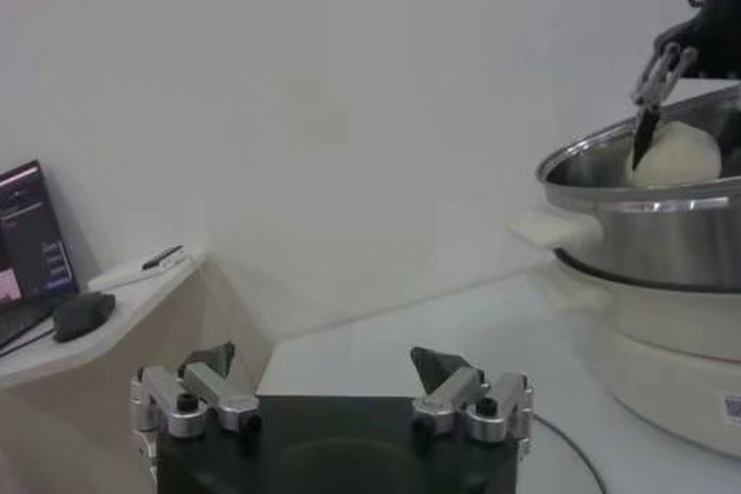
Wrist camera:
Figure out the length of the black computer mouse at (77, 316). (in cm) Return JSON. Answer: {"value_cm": 8}
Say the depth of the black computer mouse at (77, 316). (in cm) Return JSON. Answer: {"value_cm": 55}
